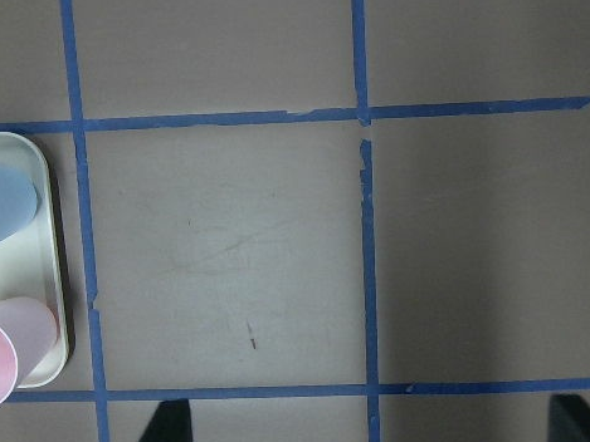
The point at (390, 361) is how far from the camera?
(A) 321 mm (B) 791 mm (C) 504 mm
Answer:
C
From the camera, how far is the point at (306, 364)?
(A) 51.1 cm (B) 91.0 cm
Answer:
A
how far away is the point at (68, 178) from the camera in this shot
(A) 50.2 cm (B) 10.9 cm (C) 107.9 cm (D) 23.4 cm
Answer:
A
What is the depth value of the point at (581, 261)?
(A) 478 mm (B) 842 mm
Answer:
A
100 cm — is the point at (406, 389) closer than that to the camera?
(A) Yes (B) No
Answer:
A
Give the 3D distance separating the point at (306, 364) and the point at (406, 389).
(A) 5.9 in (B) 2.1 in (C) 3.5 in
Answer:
C
